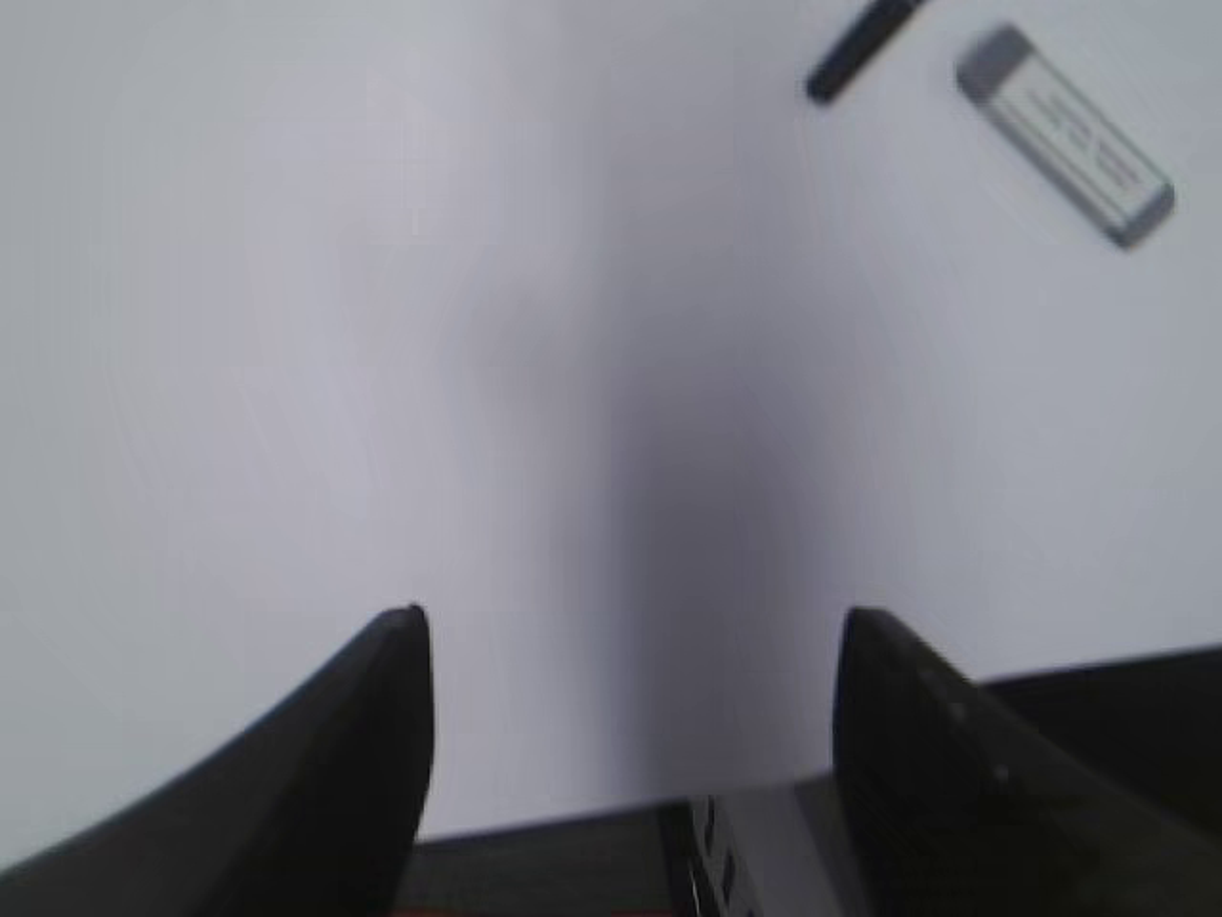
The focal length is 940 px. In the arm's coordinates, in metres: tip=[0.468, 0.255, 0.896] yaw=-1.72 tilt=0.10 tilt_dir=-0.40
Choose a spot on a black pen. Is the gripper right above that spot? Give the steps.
Black pen: at (837, 65)
Going straight down, the gripper lands at: (611, 424)
Error right in the image ≈ 0.049 m
Error up in the image ≈ 0.083 m
Image right, in the arm's axes = (cos(yaw), sin(yaw)) = (cos(-1.72), sin(-1.72)) = (-0.149, -0.989)
Image up, in the arm's axes = (-sin(yaw), cos(yaw)) = (0.989, -0.149)
Move = error right × image right + error up × image up = 0.049 × (-0.149, -0.989) + 0.083 × (0.989, -0.149) = (0.075, -0.061) m
Goal = tip + move = (0.468, 0.255) + (0.075, -0.061) = (0.543, 0.194) m
Length of the move = √(0.075² + (-0.061)²) = 0.097 m
Lined up (within 0.02 m)? 0.097 ≥ 0.02, so no
